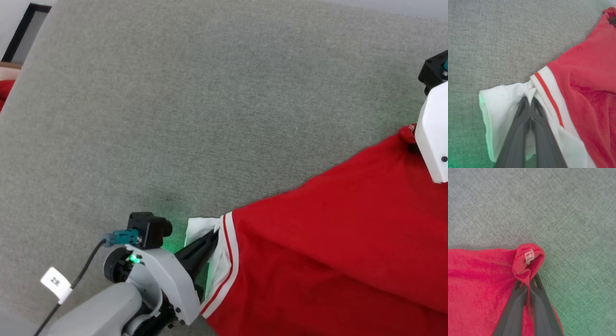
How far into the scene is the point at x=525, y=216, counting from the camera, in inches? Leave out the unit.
3.3

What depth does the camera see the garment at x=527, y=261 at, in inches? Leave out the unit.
3.0

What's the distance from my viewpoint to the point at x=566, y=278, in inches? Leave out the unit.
3.5

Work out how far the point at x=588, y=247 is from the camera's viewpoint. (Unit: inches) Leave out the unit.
3.4

